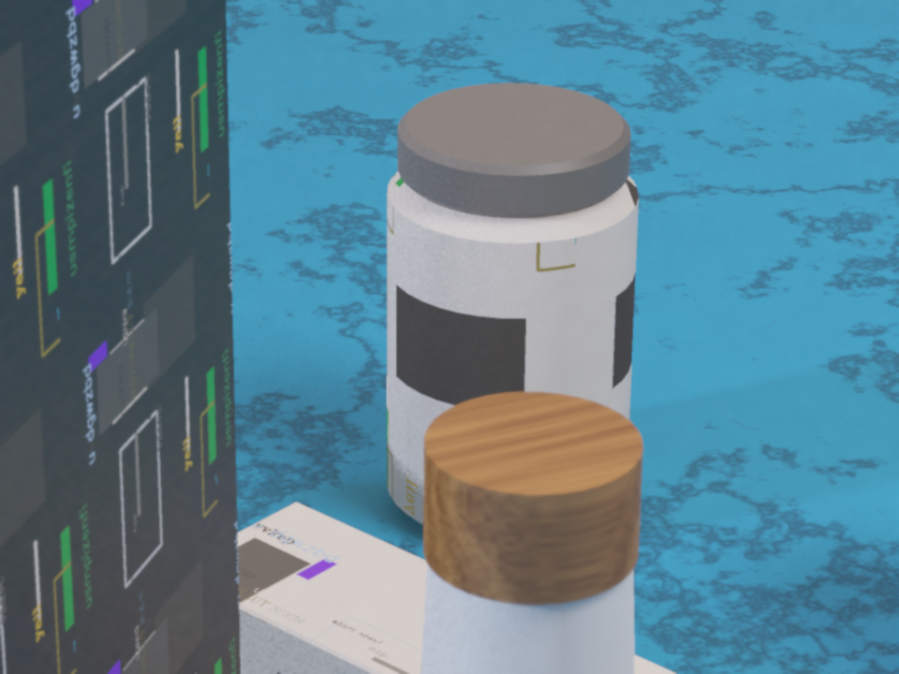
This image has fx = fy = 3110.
Q1. Okay, the spot at pixel 596,7 versus the jar at 506,259: which one's closer to the camera? Answer in a sentence.
A1. Comparing the spot at pixel 596,7 and the jar at 506,259, the smaller distance from the camera belongs to the jar at 506,259.

Q2. Which is the far one, the spot at pixel 531,277 or the spot at pixel 697,80? Answer in a sentence.
A2. In this photo, of the spot at pixel 531,277 and the spot at pixel 697,80, the more distant one is the spot at pixel 697,80.

Q3. Please report the distance between the lens and the spot at pixel 24,177. Answer in a sentence.
A3. In this image, the depth of the spot at pixel 24,177 is roughly 485 millimeters.

Q4. Is the spot at pixel 12,136 nearer than 1000 millimeters to the camera or not? (Y/N)
A4. Y.

Q5. What's the distance from my viewpoint to the spot at pixel 647,453? Answer in a sentence.
A5. The range from the camera to the spot at pixel 647,453 is 910 millimeters.

Q6. Find the distance between the spot at pixel 846,631 and the camera. Answer in a sentence.
A6. Relative to the camera, the spot at pixel 846,631 sits at a depth of 822 millimeters.

